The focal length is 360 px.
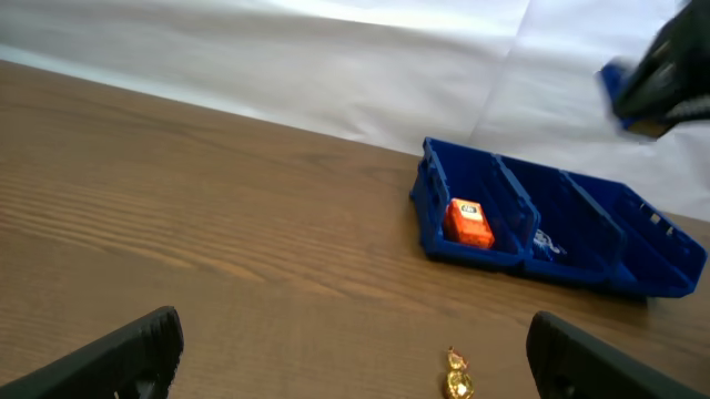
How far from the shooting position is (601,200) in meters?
0.500

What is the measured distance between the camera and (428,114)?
0.574m

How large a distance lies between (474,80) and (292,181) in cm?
31.4

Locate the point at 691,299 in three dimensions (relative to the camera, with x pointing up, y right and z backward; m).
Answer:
(-0.125, 0.435, -0.451)

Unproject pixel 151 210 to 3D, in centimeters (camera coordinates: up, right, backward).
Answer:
(-1.0, -19.9, -36.4)

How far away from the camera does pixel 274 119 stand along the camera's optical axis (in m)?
0.599

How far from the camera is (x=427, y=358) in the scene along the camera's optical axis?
292mm

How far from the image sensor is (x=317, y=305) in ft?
1.022

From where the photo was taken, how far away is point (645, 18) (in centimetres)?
49.0

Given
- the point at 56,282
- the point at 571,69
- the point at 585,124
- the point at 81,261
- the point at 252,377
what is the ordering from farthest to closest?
1. the point at 585,124
2. the point at 571,69
3. the point at 81,261
4. the point at 56,282
5. the point at 252,377

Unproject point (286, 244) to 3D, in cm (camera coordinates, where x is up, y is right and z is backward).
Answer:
(-4.5, -6.1, -36.7)

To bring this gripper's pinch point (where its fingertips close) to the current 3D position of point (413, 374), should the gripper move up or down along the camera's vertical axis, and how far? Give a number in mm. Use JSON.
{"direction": "down", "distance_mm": 99}

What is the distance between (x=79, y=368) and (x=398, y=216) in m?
0.407

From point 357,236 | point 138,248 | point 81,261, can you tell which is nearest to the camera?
point 81,261

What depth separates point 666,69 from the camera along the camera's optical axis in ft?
0.892

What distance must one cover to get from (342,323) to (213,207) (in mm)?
191

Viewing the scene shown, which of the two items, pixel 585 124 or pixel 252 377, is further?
pixel 585 124

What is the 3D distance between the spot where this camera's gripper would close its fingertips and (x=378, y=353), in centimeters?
20.9

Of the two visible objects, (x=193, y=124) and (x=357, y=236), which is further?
(x=193, y=124)

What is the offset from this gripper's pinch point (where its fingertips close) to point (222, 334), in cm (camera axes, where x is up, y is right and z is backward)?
(-6.5, -9.4, -17.2)

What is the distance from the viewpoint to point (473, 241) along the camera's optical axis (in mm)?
383

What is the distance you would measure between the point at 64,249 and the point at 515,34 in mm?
585

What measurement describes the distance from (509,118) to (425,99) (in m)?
0.139

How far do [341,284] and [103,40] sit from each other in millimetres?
542

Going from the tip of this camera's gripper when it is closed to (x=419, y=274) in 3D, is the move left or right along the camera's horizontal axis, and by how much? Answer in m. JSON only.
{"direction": "right", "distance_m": 0.076}

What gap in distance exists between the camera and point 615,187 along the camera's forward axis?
1.610 ft

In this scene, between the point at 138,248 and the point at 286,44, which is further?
the point at 286,44
